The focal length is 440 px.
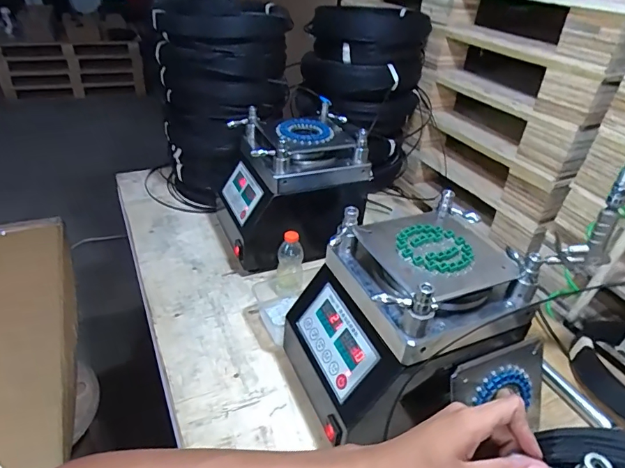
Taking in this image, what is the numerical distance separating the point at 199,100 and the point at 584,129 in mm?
857

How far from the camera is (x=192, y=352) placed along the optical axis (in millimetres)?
772

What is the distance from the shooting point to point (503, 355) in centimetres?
61.6

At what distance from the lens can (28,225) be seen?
123.1cm

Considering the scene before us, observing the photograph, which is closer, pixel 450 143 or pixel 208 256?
pixel 208 256

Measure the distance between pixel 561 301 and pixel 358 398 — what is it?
0.683 metres

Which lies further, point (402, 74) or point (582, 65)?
point (402, 74)

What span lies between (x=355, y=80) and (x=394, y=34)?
0.152 m

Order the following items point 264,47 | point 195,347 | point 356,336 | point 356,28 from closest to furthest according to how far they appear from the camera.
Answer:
point 356,336 → point 195,347 → point 264,47 → point 356,28

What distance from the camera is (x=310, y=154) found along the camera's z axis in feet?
2.921

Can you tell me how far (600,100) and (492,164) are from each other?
347 millimetres

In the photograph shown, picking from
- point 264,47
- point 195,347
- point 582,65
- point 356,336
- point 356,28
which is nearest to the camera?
point 356,336

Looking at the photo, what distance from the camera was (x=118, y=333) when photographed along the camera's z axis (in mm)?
1774

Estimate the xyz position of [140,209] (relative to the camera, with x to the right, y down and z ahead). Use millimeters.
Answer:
(-456, -66, 1167)

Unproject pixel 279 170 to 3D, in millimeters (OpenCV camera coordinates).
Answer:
(-64, -121, 844)

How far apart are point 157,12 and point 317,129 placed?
0.442 meters

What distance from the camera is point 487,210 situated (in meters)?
1.210

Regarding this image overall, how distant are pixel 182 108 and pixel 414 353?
846mm

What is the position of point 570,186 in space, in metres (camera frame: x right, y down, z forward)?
(0.561, -0.104, 0.959)

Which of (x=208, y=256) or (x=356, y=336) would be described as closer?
(x=356, y=336)

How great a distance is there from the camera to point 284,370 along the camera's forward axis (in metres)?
0.788

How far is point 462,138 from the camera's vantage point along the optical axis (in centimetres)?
120.2

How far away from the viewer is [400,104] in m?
1.195
